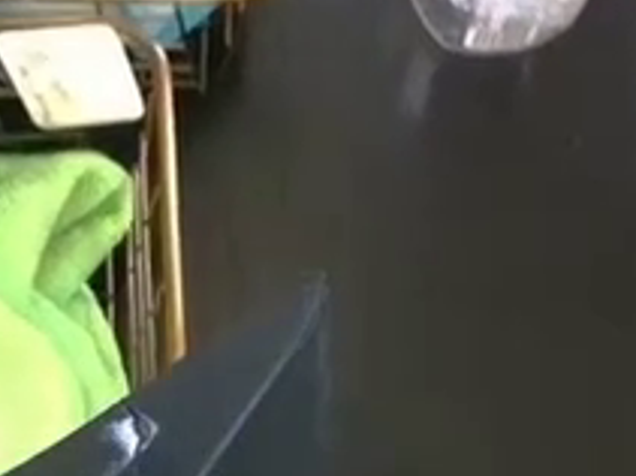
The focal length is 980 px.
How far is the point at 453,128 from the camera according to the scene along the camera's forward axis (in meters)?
0.420

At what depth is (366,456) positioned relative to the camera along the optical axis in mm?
379

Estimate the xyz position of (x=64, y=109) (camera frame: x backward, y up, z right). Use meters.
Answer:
(-0.322, 0.042, -0.079)

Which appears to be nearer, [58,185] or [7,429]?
[7,429]

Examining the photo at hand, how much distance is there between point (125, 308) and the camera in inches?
14.20

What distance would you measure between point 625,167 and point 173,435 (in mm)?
379

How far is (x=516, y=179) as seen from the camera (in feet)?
1.359

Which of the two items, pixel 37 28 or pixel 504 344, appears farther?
pixel 504 344

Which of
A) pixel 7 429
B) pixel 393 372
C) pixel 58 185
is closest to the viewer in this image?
pixel 7 429

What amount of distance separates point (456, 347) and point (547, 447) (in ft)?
0.171

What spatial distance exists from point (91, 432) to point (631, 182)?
0.378m

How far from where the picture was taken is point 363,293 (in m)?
0.398

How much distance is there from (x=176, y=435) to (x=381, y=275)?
33.1 cm

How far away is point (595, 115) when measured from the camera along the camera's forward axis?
42.5cm

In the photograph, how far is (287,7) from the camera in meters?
0.434

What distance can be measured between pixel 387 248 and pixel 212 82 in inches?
4.05

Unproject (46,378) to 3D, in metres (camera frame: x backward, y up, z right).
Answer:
(-0.270, -0.036, -0.069)

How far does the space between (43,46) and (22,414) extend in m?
0.106

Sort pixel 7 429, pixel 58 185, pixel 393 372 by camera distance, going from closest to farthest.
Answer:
1. pixel 7 429
2. pixel 58 185
3. pixel 393 372

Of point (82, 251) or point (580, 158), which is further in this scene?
point (580, 158)

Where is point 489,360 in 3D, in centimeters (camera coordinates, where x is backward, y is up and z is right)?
(-39.2, -4.8, 7.0)

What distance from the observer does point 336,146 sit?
0.416 meters

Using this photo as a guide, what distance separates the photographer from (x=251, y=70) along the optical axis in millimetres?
425
